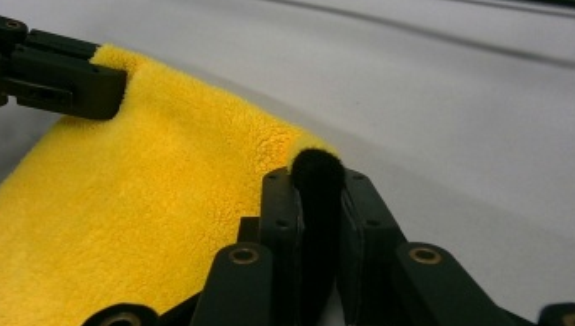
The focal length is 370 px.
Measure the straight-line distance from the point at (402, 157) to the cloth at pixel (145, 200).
Approximately 9.7 cm.
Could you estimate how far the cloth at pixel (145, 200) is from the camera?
Approximately 14.1 cm.
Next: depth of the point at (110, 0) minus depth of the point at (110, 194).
Approximately 9.4 cm.
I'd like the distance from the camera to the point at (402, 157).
Approximately 12.4 cm.
